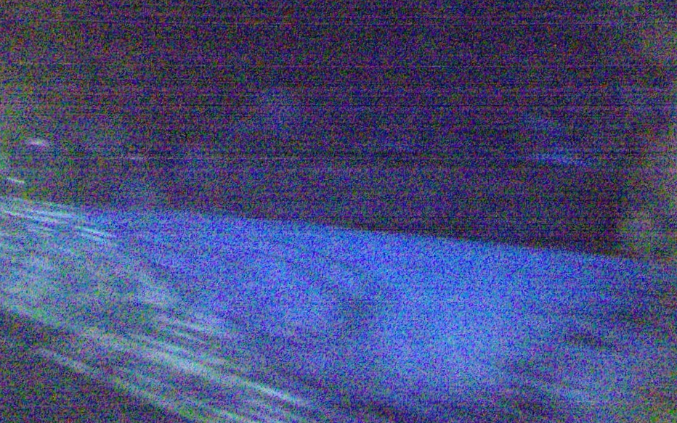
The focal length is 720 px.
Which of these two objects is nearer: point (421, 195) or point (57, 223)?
point (57, 223)

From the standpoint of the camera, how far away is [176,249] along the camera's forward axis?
9099 mm

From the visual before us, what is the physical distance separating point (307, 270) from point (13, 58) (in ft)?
32.7

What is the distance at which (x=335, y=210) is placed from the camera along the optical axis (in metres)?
13.7

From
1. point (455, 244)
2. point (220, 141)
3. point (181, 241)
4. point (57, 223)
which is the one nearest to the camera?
point (181, 241)

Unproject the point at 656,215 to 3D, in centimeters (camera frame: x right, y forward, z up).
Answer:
(590, 1287, -8)

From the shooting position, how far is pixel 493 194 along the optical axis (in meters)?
13.3

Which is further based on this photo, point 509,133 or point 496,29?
point 496,29

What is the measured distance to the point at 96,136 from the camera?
1460cm

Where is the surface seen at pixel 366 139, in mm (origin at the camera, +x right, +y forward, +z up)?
(552, 13758, 1328)

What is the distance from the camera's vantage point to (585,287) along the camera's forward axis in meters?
8.80

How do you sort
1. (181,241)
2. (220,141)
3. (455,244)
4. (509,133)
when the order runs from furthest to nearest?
(220,141) > (509,133) > (455,244) > (181,241)

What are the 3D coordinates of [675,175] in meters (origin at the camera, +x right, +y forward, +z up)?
(6.28, 12.81, 0.62)

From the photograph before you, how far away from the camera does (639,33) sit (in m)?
15.5

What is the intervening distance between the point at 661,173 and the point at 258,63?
8.95 metres

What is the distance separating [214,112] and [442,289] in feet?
26.6

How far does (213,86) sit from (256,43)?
1.57m

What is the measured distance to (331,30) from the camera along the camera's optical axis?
1439cm

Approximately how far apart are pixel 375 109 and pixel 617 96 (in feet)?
16.9

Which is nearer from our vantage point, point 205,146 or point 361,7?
point 205,146

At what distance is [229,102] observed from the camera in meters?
14.7

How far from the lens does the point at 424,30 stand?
658 inches

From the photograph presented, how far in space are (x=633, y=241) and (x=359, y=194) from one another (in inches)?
204
